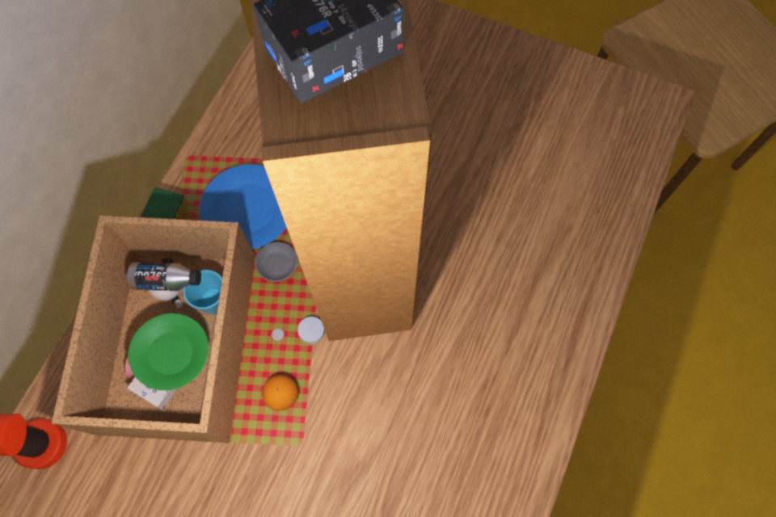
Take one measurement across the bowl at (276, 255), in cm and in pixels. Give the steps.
Physical span ~ 8.2 cm
Endpoints: (276, 242), (276, 281)
Span in the image = 281 - 242 = 39 px
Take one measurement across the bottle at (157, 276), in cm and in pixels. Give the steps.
Physical span ~ 13.7 cm
Endpoints: (127, 276), (200, 276)
Span in the image = 200 - 127 = 73 px
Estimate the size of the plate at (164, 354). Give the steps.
Physical span ~ 14.1 cm
Endpoints: (139, 380), (197, 323)
Span in the image = sqrt((197 - 139)**2 + (380 - 323)**2) = 81 px
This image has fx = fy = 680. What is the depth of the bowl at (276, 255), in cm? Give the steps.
Distance from the camera = focal length * physical span / span in the image = 680 * 8.2 / 39 = 143.0 cm
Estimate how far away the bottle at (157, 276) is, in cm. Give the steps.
Distance from the camera = focal length * physical span / span in the image = 680 * 13.7 / 73 = 127.6 cm
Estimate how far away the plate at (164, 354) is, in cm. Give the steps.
Distance from the camera = focal length * physical span / span in the image = 680 * 14.1 / 81 = 118.4 cm
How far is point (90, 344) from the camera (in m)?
1.22
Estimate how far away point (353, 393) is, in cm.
130.7
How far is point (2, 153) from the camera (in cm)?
137.8
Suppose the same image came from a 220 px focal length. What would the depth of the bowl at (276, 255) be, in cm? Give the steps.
Distance from the camera = focal length * physical span / span in the image = 220 * 8.2 / 39 = 46.3 cm
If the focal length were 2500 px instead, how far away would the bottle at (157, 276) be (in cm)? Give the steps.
Distance from the camera = focal length * physical span / span in the image = 2500 * 13.7 / 73 = 469.2 cm
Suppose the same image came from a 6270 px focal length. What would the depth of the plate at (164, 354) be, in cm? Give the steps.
Distance from the camera = focal length * physical span / span in the image = 6270 * 14.1 / 81 = 1091.4 cm
